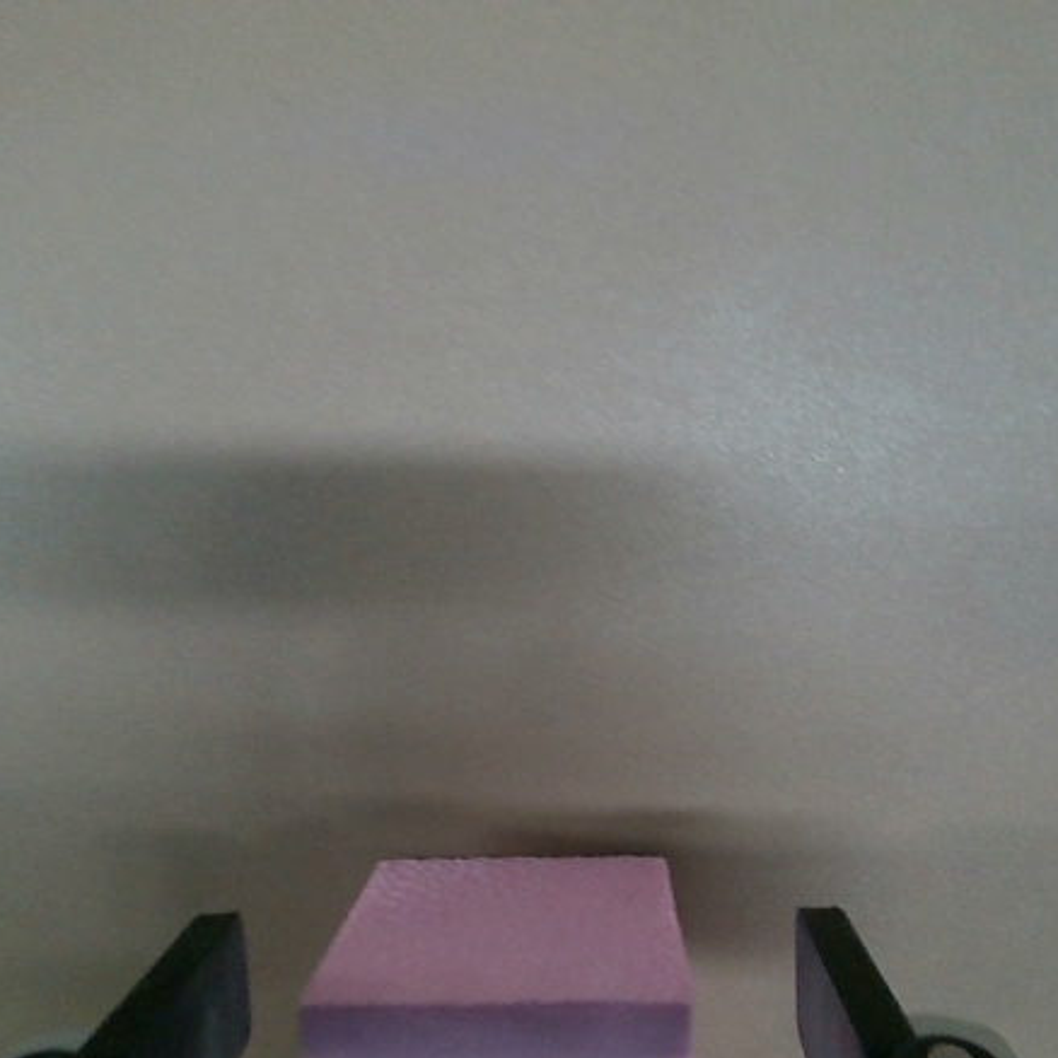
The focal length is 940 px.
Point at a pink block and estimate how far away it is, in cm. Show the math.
Position in the image: (493, 1006)
Edges: (303, 1008), (689, 1008)
Size in pixels = 689 - 303 = 386 px
Actual size ~ 5.6 cm
Distance from the camera = focal length * actual size / size in pixels = 940 * 5.6 / 386 = 13.6 cm
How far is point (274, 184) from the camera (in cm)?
17.8
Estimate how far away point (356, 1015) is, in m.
0.134
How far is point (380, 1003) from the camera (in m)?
0.135
